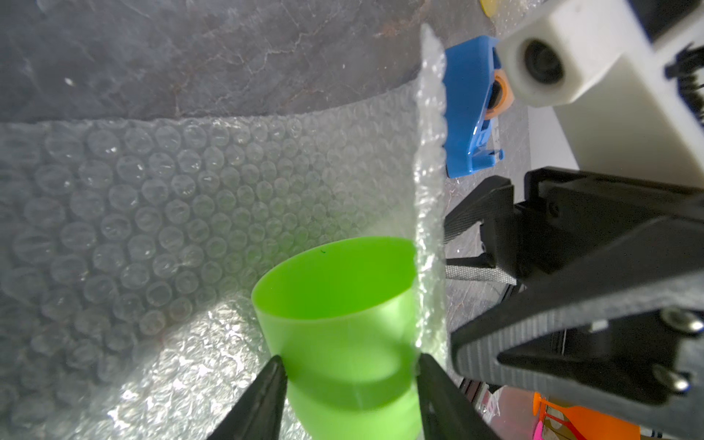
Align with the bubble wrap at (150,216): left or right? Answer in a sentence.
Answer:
To reach the bubble wrap at (150,216), the hand has to go left.
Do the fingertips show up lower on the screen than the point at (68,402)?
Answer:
No.
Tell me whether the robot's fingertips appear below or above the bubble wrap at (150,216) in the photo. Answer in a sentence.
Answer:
In the photo, the robot's fingertips are below the bubble wrap at (150,216).
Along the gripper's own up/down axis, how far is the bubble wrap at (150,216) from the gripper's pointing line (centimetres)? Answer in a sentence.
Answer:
On the wrist cam picture, the bubble wrap at (150,216) is away from where the fingers aim, vertically, by 4.5 centimeters up.
